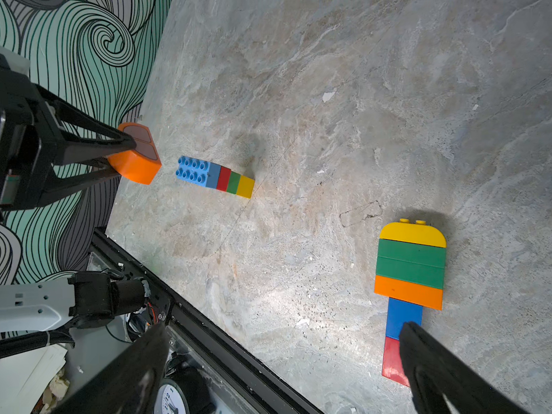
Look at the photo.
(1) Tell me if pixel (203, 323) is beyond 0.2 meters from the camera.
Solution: Yep
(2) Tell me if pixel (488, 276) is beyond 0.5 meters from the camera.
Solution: Nope
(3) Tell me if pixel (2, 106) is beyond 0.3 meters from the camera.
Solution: Nope
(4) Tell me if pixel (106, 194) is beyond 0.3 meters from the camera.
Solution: Yep
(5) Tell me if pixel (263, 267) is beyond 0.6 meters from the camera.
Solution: Nope
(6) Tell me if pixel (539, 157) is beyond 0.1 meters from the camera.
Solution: Yep
